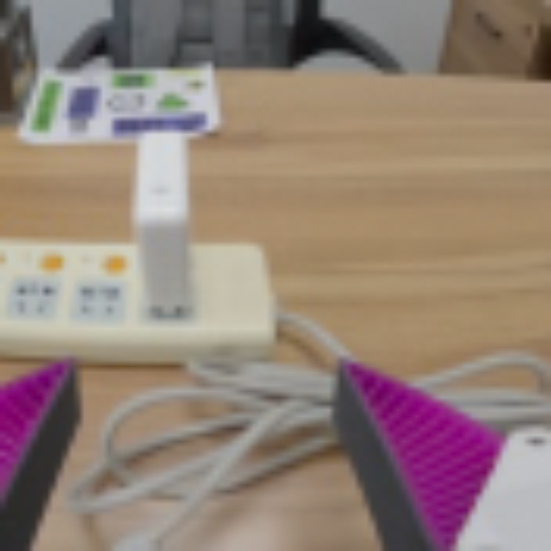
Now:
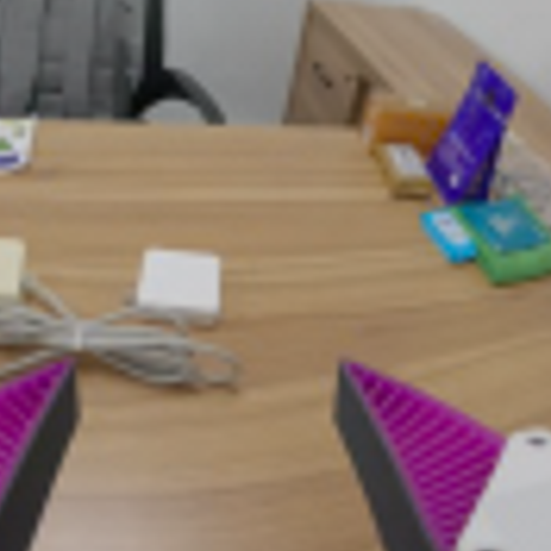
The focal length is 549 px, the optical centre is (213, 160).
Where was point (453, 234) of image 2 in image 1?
out of view
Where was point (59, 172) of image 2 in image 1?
[263, 138]
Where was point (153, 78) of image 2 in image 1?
[309, 27]
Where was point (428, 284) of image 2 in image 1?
out of view
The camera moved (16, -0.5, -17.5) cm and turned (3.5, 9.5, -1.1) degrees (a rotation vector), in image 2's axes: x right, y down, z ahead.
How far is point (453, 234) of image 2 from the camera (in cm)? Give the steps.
In image 1: out of view, so can't triangulate
Depth by eye ≈ 64.1 cm
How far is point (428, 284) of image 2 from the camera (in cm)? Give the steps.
In image 1: out of view, so can't triangulate
Depth by eye ≈ 59.1 cm
